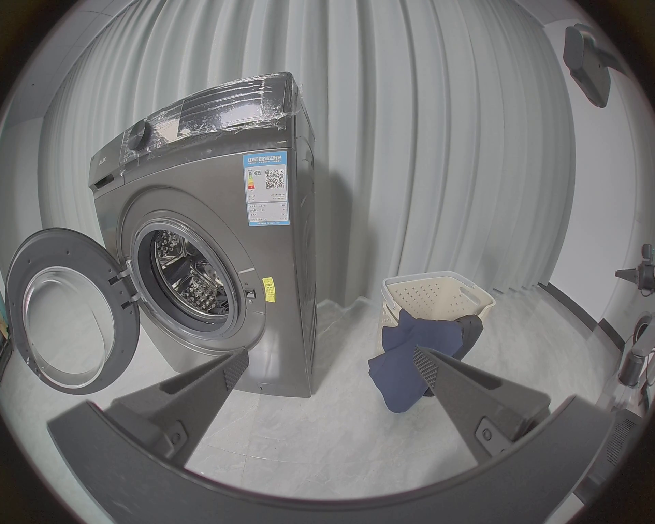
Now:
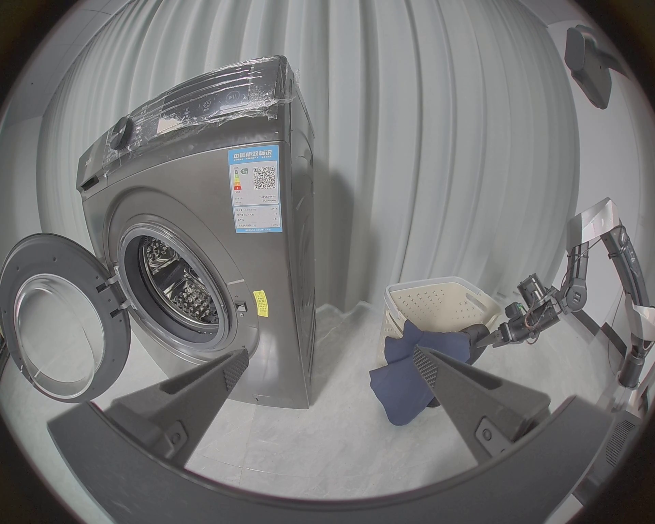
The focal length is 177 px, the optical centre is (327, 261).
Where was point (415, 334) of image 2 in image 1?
[410, 322]
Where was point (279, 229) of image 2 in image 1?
[287, 223]
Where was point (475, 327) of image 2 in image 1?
[468, 317]
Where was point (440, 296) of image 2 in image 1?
[435, 290]
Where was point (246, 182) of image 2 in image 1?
[258, 182]
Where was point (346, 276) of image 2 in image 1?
[345, 272]
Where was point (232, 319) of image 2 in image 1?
[241, 306]
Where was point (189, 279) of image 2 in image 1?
[195, 275]
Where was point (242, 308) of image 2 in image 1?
[251, 295]
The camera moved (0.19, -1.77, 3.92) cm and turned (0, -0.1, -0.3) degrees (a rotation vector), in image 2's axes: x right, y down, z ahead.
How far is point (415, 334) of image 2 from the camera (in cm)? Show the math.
Same point in image 1: (410, 322)
Lens distortion: too large to triangulate
Depth ≈ 38.1 cm
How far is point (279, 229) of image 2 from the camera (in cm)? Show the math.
Same point in image 1: (287, 223)
Lens distortion: small
Corrected for the turn = (287, 223) rotated by (0, 0.1, 0.3) degrees = (288, 223)
Disparity in x = 288 - 279 = 9 px, too small to triangulate
Depth ≈ 22.6 cm
